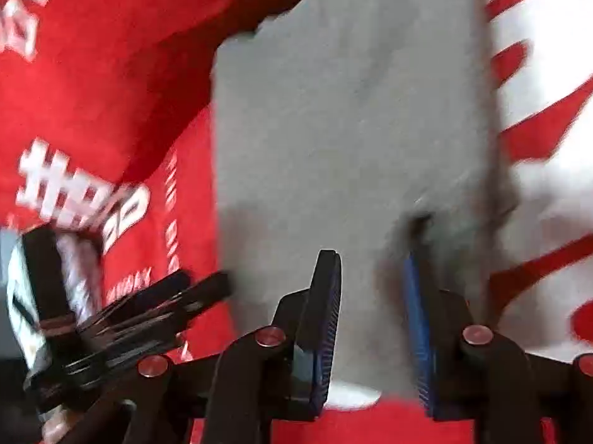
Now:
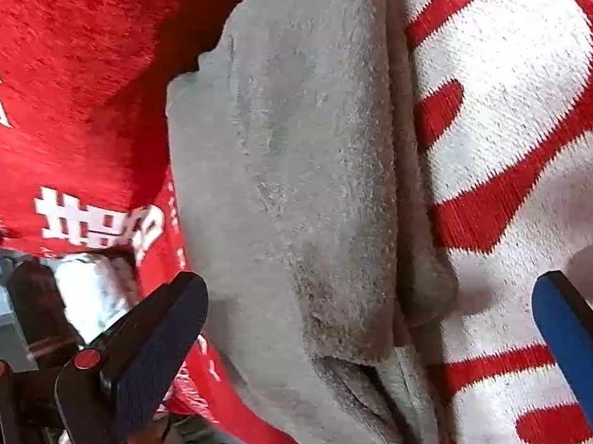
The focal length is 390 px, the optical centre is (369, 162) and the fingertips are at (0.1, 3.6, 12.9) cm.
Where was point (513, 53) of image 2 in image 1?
[567, 26]
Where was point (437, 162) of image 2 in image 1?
[505, 97]
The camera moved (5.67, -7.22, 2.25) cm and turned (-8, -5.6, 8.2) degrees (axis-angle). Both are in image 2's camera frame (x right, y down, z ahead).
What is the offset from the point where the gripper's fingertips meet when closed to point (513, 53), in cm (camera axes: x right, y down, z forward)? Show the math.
In image 1: (567, 26)
Lens distortion: too large to triangulate
Depth ~ 13.7 cm
Right of the camera ~ 5.5 cm
Down from the camera ~ -4.2 cm
From the fingertips = (right, down, depth) - fingertips = (5.5, -4.2, 13.7) - (0.1, 3.6, 12.9) = (5.4, -7.8, 0.8) cm
Between the fingers? no
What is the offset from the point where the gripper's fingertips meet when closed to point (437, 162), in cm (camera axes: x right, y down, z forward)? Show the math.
In image 1: (505, 97)
Lens distortion: small
With the camera's turn undone = (505, 97) rotated by (8, 5.6, -8.2) degrees = (540, 12)
Shift in y = 12 - 162 = -150 px
Pixels from centre = 12 - 162 = -150 px
Depth = (focal length * move down - pixels from centre * move ahead) / shift = (390 * (-7.22) - (-150) * 2.25) / (-150) = (-2815.8 - (-337.5)) / (-150) = -2478.3 / (-150) = 16.5 cm
Right of the camera = (x - centre x) * depth / focal length = (437 - 369) * 16.5 / 390 = 2.9 cm
Down from the camera = (y - centre y) * depth / focal length = (162 - 162) * 16.5 / 390 = 0.0 cm
From the fingertips = (right, down, depth) - fingertips = (2.9, 0.0, 16.5) - (0.1, 3.6, 12.9) = (2.8, -3.6, 3.6) cm
Between the fingers? no
